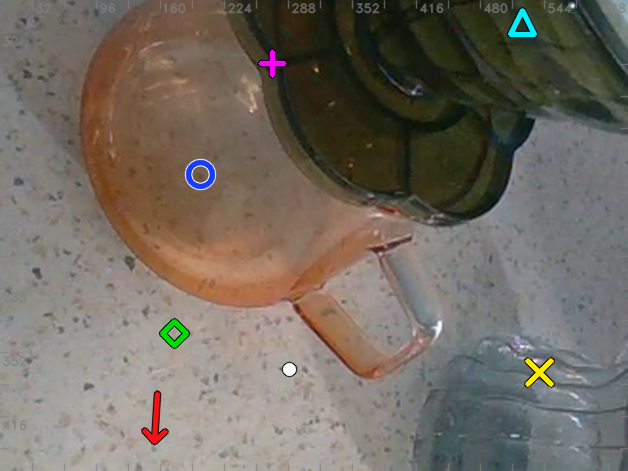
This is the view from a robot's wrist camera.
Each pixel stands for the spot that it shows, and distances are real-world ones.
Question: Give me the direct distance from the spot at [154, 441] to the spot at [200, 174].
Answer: 0.085 metres.

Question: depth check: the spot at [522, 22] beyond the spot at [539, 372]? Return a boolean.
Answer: False

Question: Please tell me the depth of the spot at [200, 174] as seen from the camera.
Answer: 0.244 metres.

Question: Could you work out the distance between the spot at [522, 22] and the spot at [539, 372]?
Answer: 0.179 metres.

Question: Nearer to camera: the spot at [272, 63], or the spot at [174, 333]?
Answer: The spot at [272, 63].

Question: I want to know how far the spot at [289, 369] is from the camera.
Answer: 0.260 metres.

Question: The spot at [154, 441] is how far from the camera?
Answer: 0.226 metres.

